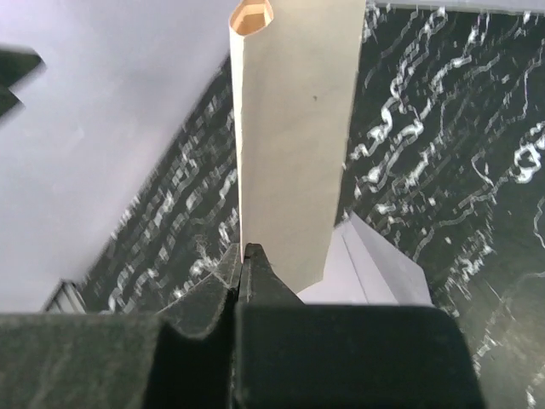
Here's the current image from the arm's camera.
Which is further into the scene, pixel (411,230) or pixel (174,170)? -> Pixel (174,170)
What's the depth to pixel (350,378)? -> 0.030 m
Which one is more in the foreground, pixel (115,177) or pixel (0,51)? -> Pixel (0,51)
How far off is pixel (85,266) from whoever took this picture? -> 0.743 m
